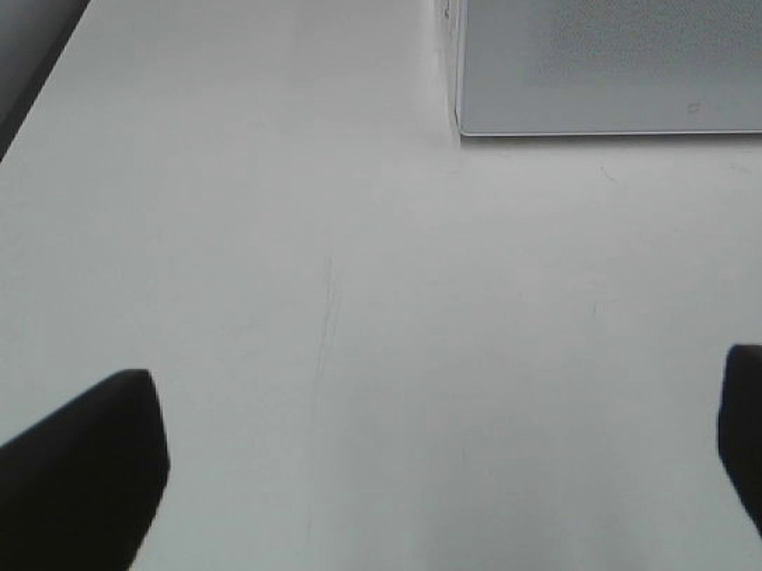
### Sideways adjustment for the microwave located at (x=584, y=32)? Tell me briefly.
Probably 9.8 centimetres right.

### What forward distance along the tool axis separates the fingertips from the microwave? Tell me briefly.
Roughly 37.9 centimetres.

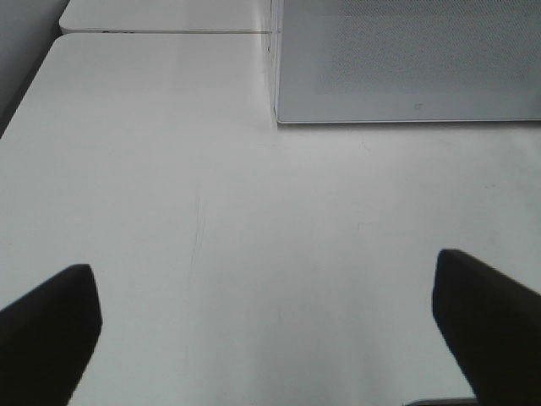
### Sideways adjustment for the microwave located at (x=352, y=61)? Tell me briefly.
Probably 9.9 centimetres right.

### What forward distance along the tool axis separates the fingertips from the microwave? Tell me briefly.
Roughly 38.8 centimetres.

